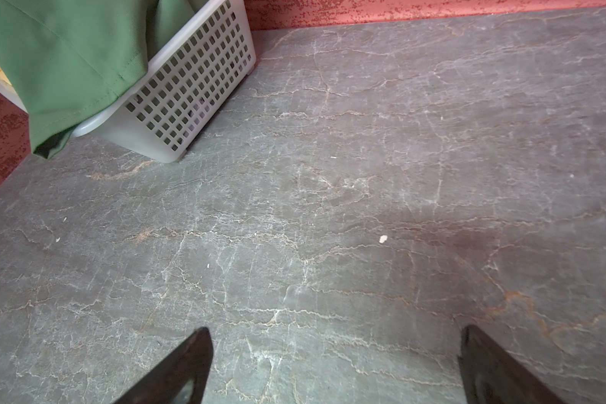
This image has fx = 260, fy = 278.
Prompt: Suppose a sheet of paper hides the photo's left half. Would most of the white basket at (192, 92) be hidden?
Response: yes

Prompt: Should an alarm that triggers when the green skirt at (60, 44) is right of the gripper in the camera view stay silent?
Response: yes

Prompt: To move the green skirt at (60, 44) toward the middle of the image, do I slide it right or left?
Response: right

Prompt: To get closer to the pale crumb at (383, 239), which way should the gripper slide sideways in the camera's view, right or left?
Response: right

